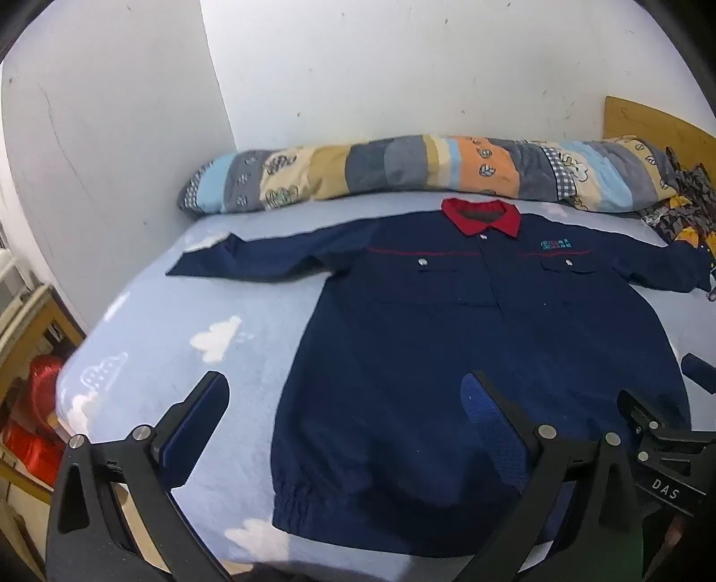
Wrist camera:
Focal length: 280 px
The vector from the surface at <568, 192> to the surface at <444, 385> has a length of 64 cm.
Measured from the camera, the surface at <167, 306> is 47 cm away.
The surface at <293, 165> lies at a distance from the surface at <442, 194> of about 41 cm.
From where the picture was taken, the surface at <568, 192> is about 49 cm away.
The segment joining the surface at <167, 306> and the surface at <488, 496> has a length of 58 cm.
The z-distance from the camera to the surface at <442, 194> is 65 cm.
